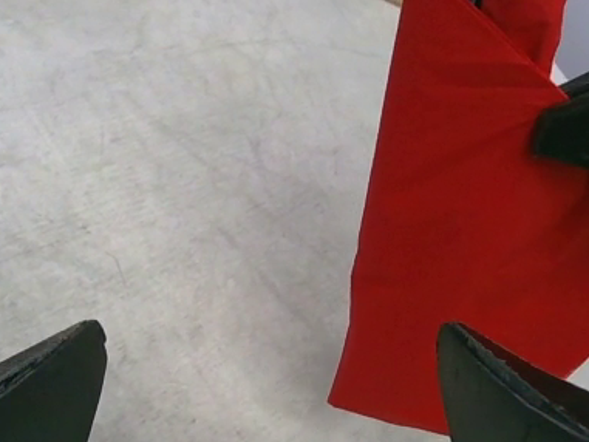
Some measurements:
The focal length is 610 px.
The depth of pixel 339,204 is 399 millimetres.
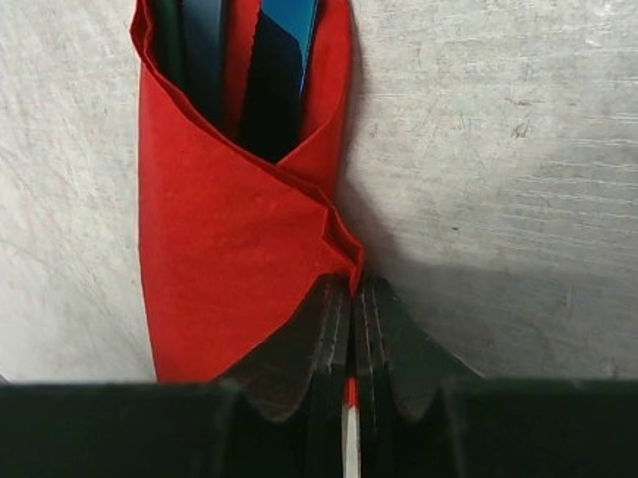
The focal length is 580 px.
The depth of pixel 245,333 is 178 millimetres.
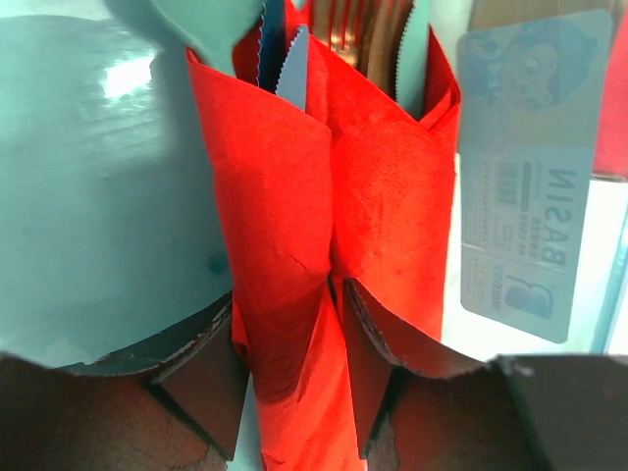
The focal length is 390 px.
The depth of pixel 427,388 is 43 millimetres.
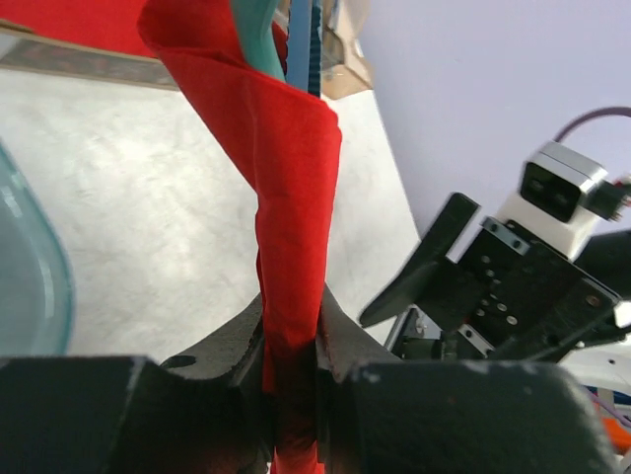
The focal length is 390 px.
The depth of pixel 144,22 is 97 millimetres.
